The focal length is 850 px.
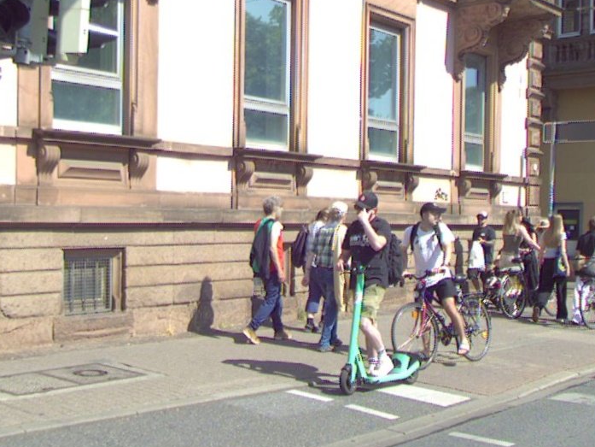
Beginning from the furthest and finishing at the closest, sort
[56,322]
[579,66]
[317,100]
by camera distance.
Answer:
[579,66]
[317,100]
[56,322]

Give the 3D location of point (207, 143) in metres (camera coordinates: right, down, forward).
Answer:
(-1.20, -1.02, 11.11)

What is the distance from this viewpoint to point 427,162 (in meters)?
15.6

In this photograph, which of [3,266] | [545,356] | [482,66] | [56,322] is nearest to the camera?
[3,266]

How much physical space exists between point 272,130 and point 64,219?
4638 millimetres

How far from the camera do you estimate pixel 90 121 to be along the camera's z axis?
982 cm

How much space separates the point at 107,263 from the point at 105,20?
16.6ft

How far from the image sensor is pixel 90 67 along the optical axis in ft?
32.3

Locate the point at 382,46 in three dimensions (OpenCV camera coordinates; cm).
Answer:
(148, -305, 1550)

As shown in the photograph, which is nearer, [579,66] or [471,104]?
[471,104]

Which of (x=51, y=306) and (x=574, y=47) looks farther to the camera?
(x=574, y=47)

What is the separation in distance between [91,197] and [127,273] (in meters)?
1.05

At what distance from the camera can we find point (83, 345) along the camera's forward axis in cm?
922

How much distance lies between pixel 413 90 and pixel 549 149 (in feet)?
19.8

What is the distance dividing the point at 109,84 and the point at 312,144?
3.92 meters

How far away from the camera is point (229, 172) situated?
454 inches

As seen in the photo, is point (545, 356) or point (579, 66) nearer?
point (545, 356)

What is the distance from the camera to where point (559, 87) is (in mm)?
23484

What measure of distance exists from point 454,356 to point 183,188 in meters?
3.88

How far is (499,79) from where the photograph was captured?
58.1ft

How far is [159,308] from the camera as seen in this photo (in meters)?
10.4

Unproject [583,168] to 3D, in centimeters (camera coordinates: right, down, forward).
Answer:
(741, -138, 2326)

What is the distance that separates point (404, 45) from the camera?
1515 cm
